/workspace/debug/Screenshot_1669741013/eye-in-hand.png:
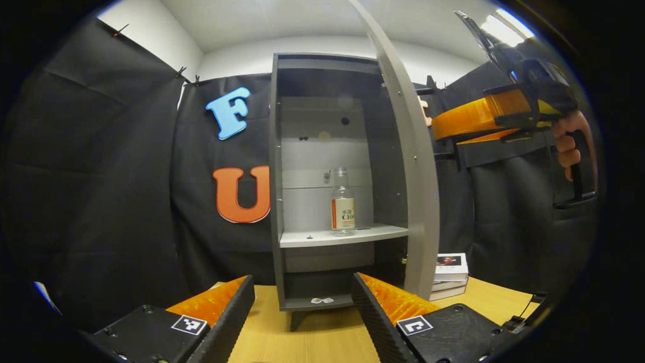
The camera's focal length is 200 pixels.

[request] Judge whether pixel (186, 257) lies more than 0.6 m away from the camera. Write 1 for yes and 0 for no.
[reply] 1
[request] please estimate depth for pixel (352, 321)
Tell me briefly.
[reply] Along the camera's viewing axis, pixel (352, 321) is 0.456 m out.
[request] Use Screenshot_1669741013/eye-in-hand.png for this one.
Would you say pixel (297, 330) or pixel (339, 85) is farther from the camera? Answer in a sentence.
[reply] Ranking pixel (297, 330) and pixel (339, 85) by depth, the farther comes out as pixel (339, 85).
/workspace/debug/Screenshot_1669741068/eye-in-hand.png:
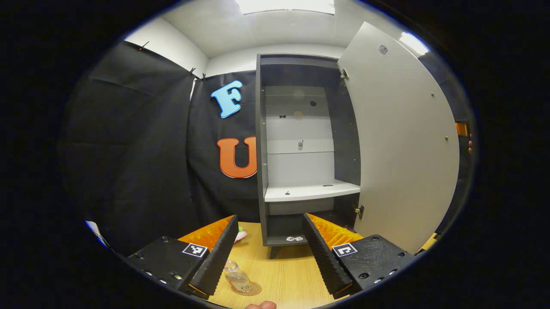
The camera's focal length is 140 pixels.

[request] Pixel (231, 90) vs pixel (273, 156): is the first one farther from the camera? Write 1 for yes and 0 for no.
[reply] 1
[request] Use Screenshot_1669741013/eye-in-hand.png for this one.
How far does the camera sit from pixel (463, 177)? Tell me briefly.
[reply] Pixel (463, 177) appears at a camera distance of 1.088 m.
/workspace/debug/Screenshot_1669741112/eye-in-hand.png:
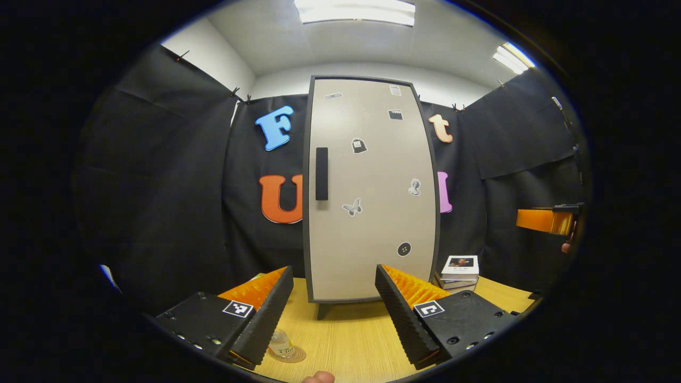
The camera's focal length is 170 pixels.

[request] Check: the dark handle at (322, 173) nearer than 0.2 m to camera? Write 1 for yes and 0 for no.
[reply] 0
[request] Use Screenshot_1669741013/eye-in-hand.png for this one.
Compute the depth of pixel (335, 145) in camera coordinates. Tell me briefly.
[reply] In camera coordinates, pixel (335, 145) has a depth of 0.751 m.
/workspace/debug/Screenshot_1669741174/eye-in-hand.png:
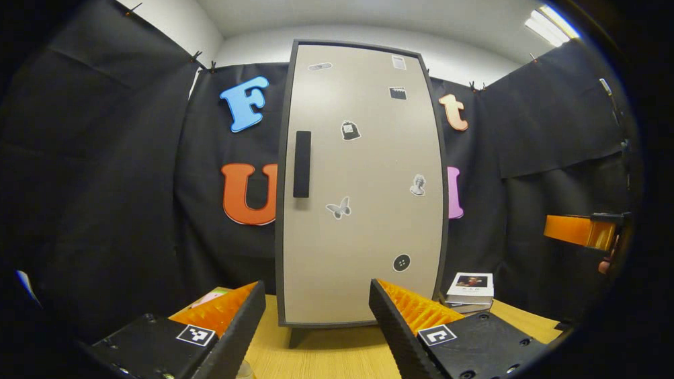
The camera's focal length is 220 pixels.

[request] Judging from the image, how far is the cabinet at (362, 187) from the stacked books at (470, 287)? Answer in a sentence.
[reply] The cabinet at (362, 187) and the stacked books at (470, 287) are 0.546 m apart.
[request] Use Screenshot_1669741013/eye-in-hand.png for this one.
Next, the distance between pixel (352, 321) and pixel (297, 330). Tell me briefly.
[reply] The estimated distance from pixel (297, 330) to pixel (352, 321) is 0.167 m.
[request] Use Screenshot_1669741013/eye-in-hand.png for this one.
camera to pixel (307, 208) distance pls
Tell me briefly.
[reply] The image puts pixel (307, 208) at a depth of 0.705 m.
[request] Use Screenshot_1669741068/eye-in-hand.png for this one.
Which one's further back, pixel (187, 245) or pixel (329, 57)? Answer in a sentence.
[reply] As for pixel (187, 245) and pixel (329, 57), the farther away is pixel (329, 57).
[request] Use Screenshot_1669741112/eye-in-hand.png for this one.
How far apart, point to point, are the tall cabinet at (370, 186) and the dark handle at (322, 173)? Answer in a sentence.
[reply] The real-world distance between the tall cabinet at (370, 186) and the dark handle at (322, 173) is approximately 0.130 m.
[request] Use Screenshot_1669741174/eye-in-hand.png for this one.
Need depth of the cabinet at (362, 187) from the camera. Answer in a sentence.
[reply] The cabinet at (362, 187) appears at a camera distance of 0.446 m.
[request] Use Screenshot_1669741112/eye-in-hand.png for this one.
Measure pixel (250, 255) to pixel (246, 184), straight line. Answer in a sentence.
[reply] Taking depth into account, pixel (250, 255) and pixel (246, 184) are 0.463 m apart.
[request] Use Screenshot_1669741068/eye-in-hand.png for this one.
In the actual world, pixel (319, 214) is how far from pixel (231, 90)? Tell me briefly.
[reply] Between pixel (319, 214) and pixel (231, 90), the distance is 1.073 m.
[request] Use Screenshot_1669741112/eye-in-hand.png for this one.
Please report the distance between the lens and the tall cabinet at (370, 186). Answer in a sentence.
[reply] The image puts the tall cabinet at (370, 186) at a depth of 0.440 m.
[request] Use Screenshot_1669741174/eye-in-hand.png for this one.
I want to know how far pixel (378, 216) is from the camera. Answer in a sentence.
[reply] Seen from the camera, pixel (378, 216) lies at a depth of 0.445 m.
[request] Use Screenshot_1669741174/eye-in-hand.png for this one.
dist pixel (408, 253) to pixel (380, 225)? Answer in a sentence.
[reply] The vector from pixel (408, 253) to pixel (380, 225) has a length of 0.103 m.
